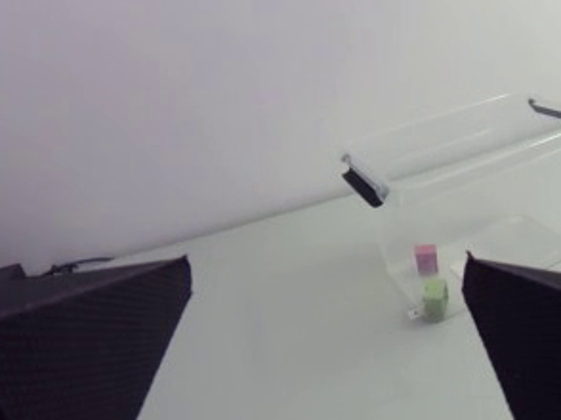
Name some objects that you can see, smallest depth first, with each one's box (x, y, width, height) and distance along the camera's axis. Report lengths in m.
pink cube: [414, 244, 25, 33], 0.400 m
green cube: [422, 277, 26, 46], 0.423 m

